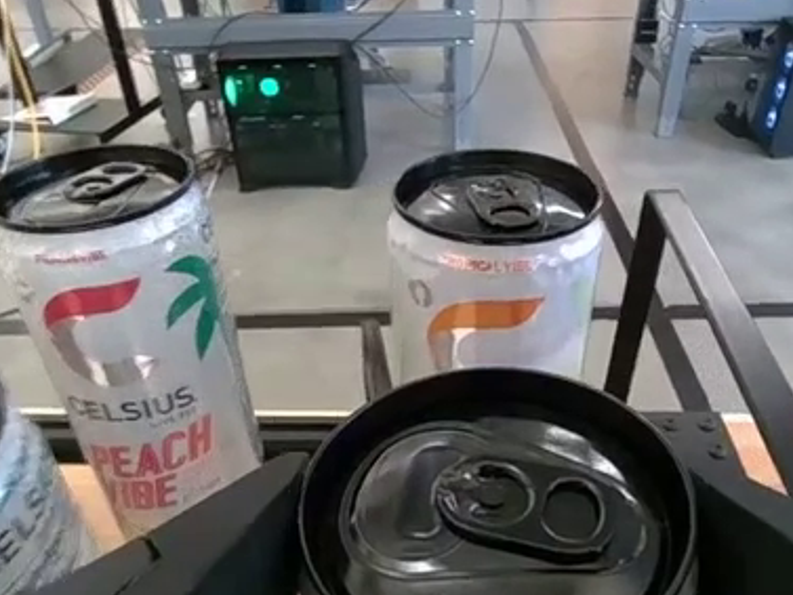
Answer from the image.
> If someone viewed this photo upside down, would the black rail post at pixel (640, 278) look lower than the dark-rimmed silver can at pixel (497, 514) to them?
yes
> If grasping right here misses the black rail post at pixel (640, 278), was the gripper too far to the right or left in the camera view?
left
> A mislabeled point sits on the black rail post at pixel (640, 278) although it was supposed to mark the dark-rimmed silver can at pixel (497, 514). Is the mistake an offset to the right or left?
right
